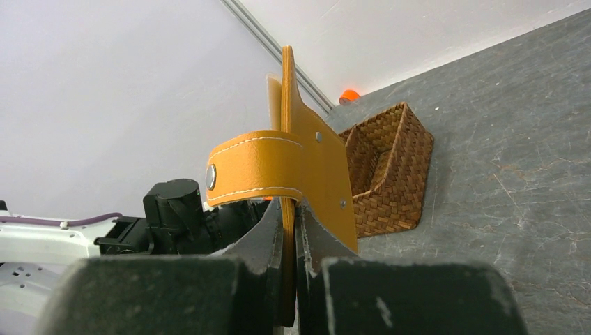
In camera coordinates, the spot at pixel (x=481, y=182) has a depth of 35cm.
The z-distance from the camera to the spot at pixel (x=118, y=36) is 78cm.
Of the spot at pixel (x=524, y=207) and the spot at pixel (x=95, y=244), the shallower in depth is the spot at pixel (x=524, y=207).
